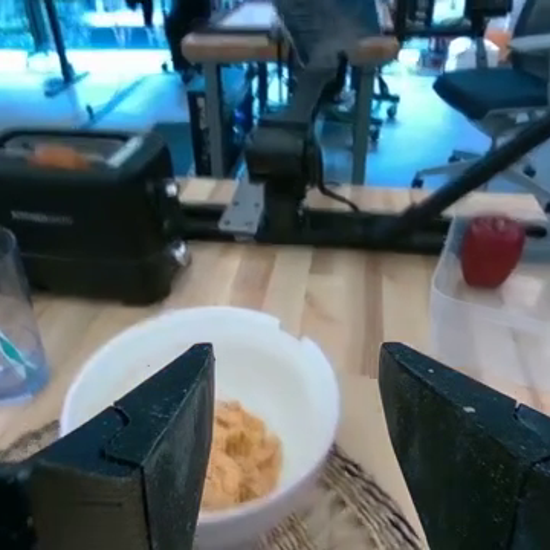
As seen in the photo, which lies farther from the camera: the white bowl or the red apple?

red apple

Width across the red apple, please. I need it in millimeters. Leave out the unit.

61

